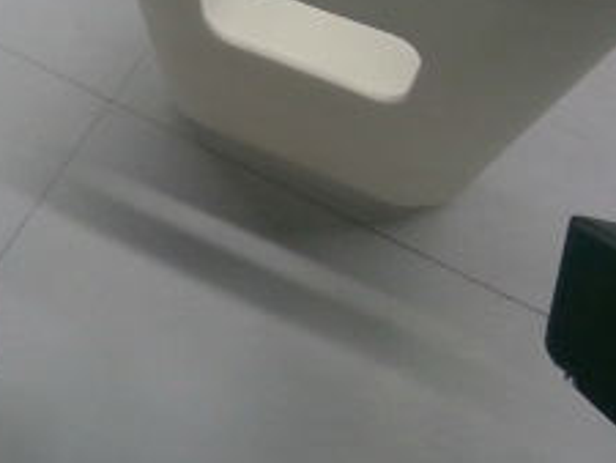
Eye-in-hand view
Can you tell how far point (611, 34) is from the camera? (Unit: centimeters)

8.6 cm

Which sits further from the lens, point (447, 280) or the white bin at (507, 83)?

point (447, 280)

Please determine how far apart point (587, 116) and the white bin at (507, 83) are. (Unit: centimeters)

10.1 cm

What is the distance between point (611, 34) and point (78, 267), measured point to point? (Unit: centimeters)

12.8 cm

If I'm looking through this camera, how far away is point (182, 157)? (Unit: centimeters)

16.7 cm

